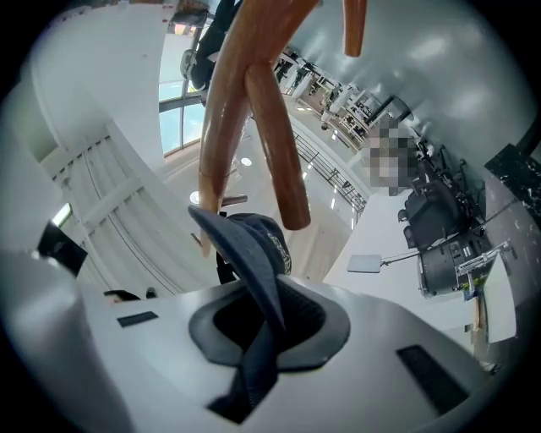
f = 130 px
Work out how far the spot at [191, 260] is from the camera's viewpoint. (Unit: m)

~1.474 meters

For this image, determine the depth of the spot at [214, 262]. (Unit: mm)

~1597 millimeters

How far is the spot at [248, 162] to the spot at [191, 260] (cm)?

~607.2 centimeters

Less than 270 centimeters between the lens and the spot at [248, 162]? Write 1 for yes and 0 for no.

0

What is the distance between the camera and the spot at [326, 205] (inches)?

~277.9 inches

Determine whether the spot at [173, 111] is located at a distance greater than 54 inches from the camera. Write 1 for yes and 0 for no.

1

